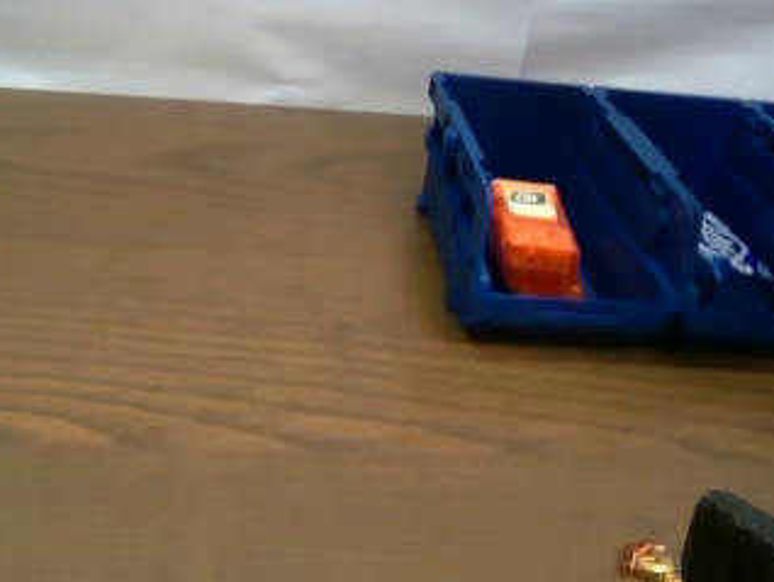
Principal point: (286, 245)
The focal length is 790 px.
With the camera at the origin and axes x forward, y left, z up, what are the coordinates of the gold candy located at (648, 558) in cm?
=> (28.7, -13.2, -11.5)
